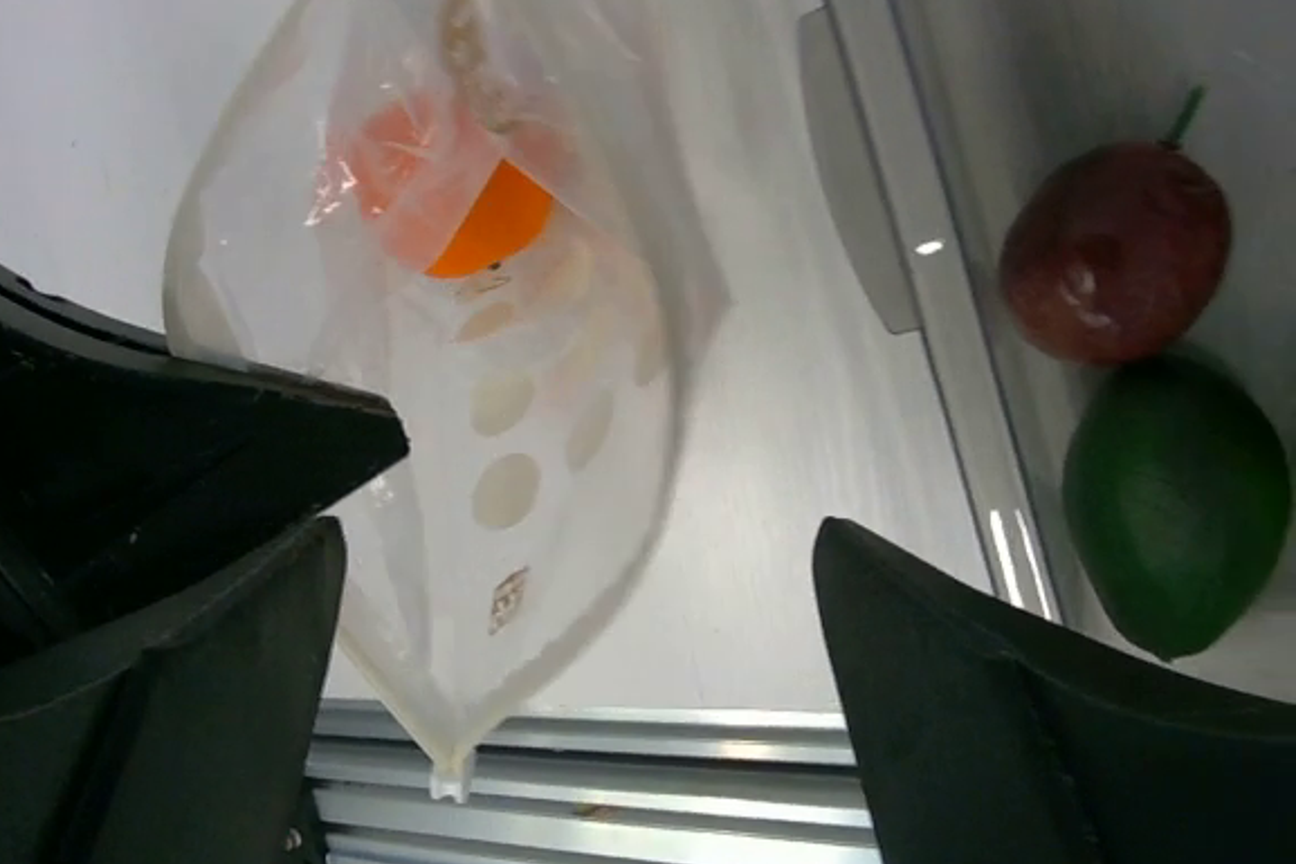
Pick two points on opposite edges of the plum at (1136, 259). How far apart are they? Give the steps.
Real size ~ 5.8 cm
Edges: (1081, 157), (1179, 336)
Apparent size = sqrt((1179 - 1081)**2 + (336 - 157)**2) = 204 px
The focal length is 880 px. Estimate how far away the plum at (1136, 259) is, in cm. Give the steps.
Distance = focal length * real size / apparent size = 880 * 5.8 / 204 = 25.0 cm
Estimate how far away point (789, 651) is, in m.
0.373
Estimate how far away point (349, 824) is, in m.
0.527
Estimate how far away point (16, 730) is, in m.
0.066
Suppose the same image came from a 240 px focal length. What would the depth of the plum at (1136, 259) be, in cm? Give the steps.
Distance = focal length * real size / apparent size = 240 * 5.8 / 204 = 6.8 cm
